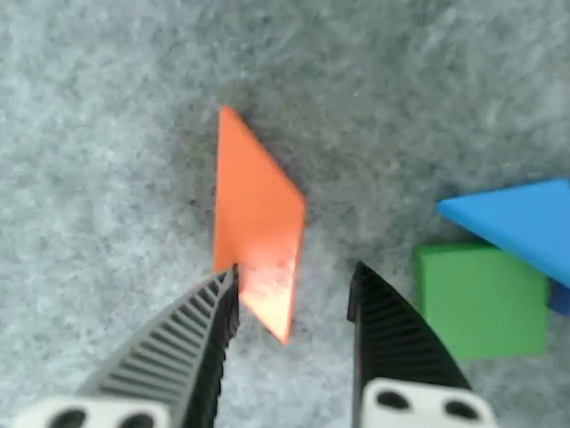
the orange parallelogram at pixel column 256, row 217 z-depth = 11.4 centimetres
distance from the green square at pixel column 481, row 300 to the spot at pixel column 24, row 82 = 14.1 centimetres
